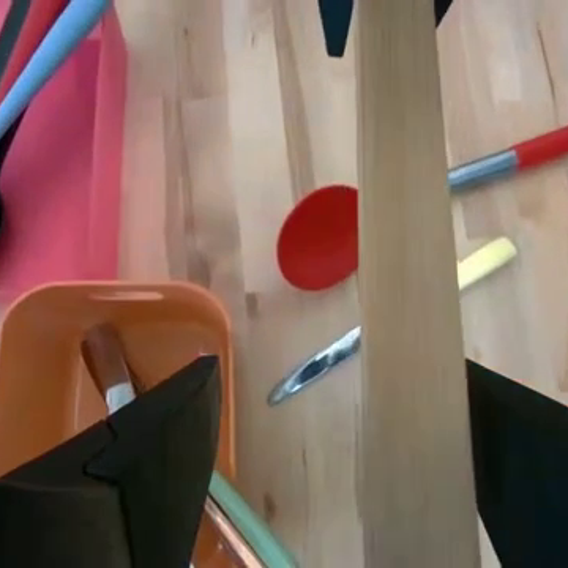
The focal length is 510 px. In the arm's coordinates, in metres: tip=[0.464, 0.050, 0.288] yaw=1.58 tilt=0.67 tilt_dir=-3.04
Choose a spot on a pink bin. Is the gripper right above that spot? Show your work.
Pink bin: pixel (71, 174)
Spot straight below the gripper: (330, 432)
Gap right in the picture ≈ -0.204 m
Gap up in the picture ≈ 0.202 m
Picture right, in the arm's axes = (cos(yaw), sin(yaw)) = (cos(1.58), sin(1.58)) = (-0.009, 1.000)
Picture up, in the arm's axes = (-sin(yaw), cos(yaw)) = (-1.000, -0.009)
Move = gap right × picture right + gap up × picture up = -0.204 × (-0.009, 1.000) + 0.202 × (-1.000, -0.009) = (-0.200, -0.206) m
New position = tip + move = (0.464, 0.050) + (-0.200, -0.206) = (0.264, -0.156) m
Distance to move = √((-0.200)² + (-0.206)²) = 0.287 m
Lined up (within 0.02 m)? 0.287 ≥ 0.02, so no
